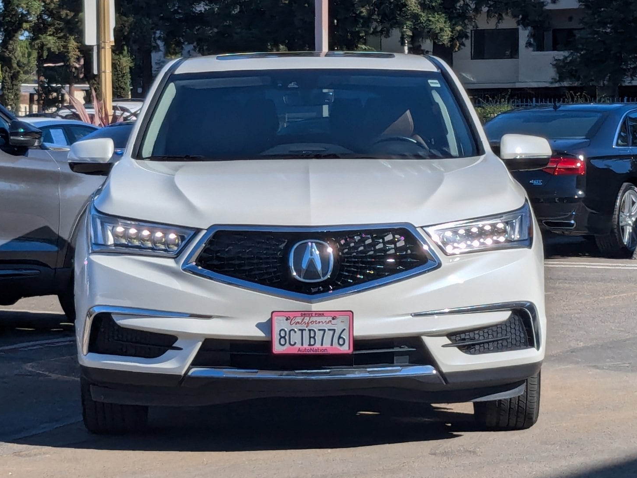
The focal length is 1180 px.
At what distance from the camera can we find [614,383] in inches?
244

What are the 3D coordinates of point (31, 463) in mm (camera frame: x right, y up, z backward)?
(-1159, -908, -4774)

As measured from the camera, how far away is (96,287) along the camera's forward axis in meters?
4.59

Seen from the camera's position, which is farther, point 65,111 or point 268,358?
point 65,111

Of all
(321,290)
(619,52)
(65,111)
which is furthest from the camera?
(65,111)

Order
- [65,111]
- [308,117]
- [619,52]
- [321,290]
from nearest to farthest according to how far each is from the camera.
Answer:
[321,290] < [308,117] < [619,52] < [65,111]

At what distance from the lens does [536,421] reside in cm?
526

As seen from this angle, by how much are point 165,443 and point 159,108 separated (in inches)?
67.8

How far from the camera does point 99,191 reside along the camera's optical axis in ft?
16.7

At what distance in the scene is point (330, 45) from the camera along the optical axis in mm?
42812

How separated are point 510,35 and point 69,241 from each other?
47304mm

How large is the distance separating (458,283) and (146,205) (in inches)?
49.7

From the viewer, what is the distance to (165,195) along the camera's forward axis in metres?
4.74

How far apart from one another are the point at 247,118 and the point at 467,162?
1163mm

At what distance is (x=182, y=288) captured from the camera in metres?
4.47

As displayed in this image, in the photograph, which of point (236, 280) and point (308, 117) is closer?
point (236, 280)

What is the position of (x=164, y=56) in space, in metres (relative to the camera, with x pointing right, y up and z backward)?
(-7.97, 9.42, -61.11)

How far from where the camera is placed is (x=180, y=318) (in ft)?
14.7

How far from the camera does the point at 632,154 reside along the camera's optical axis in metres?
12.1

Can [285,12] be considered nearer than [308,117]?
No

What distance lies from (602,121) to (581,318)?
13.6 ft

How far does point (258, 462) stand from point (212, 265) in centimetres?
83

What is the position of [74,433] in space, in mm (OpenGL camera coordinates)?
(-1086, -864, -5258)
